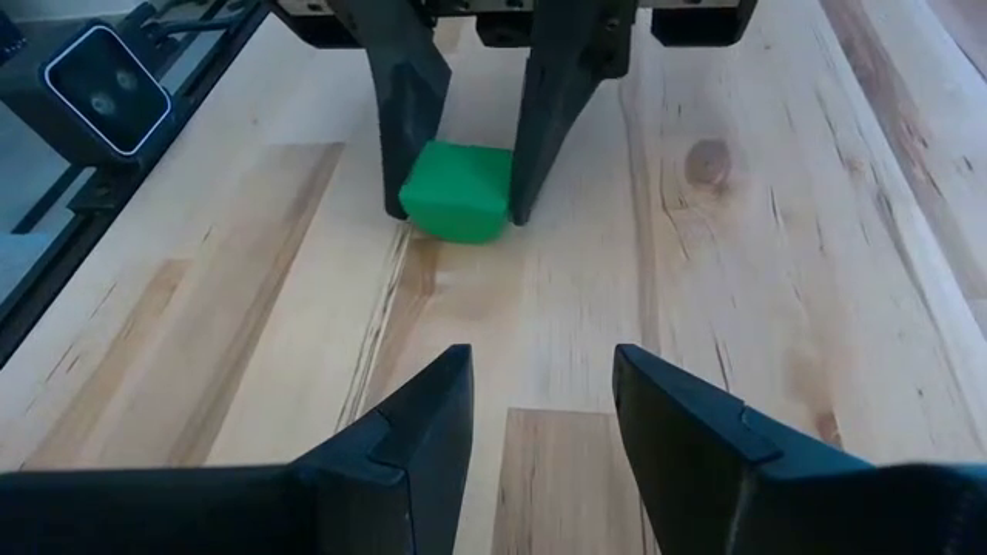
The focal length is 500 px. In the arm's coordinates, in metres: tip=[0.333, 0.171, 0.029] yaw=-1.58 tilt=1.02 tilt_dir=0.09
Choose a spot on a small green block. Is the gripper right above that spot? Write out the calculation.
Small green block: pixel (454, 195)
Going straight down, the gripper lands at: (562, 430)
Offset right in the picture ≈ -0.031 m
Offset up in the picture ≈ 0.074 m
Picture right, in the arm's axes = (cos(yaw), sin(yaw)) = (cos(-1.58), sin(-1.58)) = (-0.009, -1.000)
Picture up, in the arm's axes = (-sin(yaw), cos(yaw)) = (1.000, -0.009)
Move = offset right × picture right + offset up × picture up = -0.031 × (-0.009, -1.000) + 0.074 × (1.000, -0.009) = (0.074, 0.030) m
New position = tip + move = (0.333, 0.171) + (0.074, 0.030) = (0.407, 0.201) m
Distance to move = √(0.074² + 0.030²) = 0.080 m
Lined up (within 0.02 m)? 0.080 ≥ 0.02, so no
